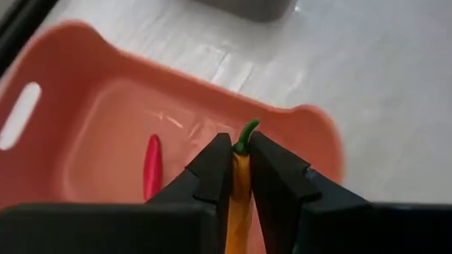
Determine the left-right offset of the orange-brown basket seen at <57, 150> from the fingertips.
Should be 13.8 centimeters to the left.
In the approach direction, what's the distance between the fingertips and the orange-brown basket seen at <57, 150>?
Around 10.2 centimeters forward.
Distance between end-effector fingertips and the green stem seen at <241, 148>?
Something like 1.4 centimeters.
